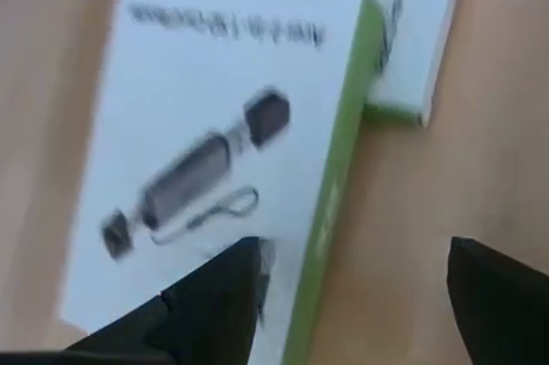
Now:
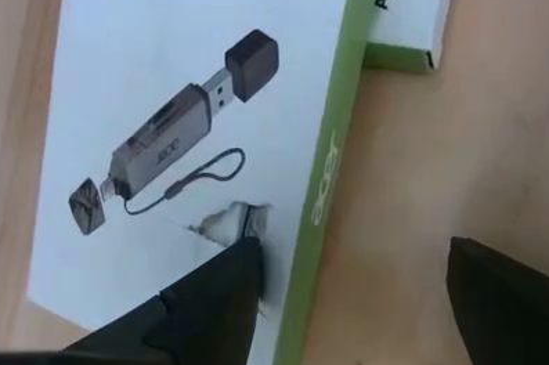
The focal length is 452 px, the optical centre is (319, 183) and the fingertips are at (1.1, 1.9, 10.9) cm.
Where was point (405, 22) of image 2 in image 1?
[398, 89]
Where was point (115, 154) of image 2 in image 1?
[143, 190]
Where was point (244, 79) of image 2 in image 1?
[259, 128]
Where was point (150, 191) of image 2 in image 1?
[174, 224]
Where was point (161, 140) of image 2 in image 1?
[185, 178]
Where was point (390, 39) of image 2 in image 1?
[385, 100]
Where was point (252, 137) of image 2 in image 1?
[265, 180]
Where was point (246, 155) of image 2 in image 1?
[259, 195]
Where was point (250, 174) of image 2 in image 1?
[263, 213]
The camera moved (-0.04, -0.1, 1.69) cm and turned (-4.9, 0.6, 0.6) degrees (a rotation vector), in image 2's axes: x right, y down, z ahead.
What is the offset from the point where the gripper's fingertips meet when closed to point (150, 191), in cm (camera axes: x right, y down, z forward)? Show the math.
Match in image 1: (174, 224)
Lens distortion: small
With the camera's turn undone = (174, 224) rotated by (4.9, -0.6, -0.6) degrees = (170, 187)
Disparity in x = 170 − 150 = 20 px
Pixels from centre = 170 − 319 = -149 px
Depth = (focal length × move right − pixels from centre × move ahead) ÷ disparity = (452 × (-0.04) − (-149) × 1.69) ÷ 20 = (-18.08 − (-251.81)) ÷ 20 = 233.73 ÷ 20 = 11.7 cm
Right of the camera = (x − centre x) × depth ÷ focal length = (150 − 319) × 11.7 ÷ 452 = -4.4 cm
Down from the camera = (y − centre y) × depth ÷ focal length = (191 − 183) × 11.7 ÷ 452 = 0.2 cm
Offset = (right, down, depth) − fingertips = (-4.4, 0.2, 11.7) − (1.1, 1.9, 10.9) = (-5.5, -1.7, 0.8) cm
Would the fingertips close on that exact spot? no
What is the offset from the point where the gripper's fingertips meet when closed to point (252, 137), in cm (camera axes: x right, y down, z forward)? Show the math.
Match in image 1: (265, 180)
Lens distortion: small
With the camera's turn undone = (265, 180) rotated by (4.9, -0.6, -0.6) degrees = (260, 142)
Disparity in x = 260 − 252 = 8 px, too small to triangulate
Depth ≈ 9.9 cm
Right of the camera = (x − centre x) × depth ÷ focal length = (252 − 319) × 9.9 ÷ 452 = -1.5 cm
Down from the camera = (y − centre y) × depth ÷ focal length = (137 − 183) × 9.9 ÷ 452 = -1.0 cm
Offset = (right, down, depth) − fingertips = (-1.5, -1.0, 9.9) − (1.1, 1.9, 10.9) = (-2.6, -2.9, -1.0) cm
Would the fingertips close on that exact spot? no
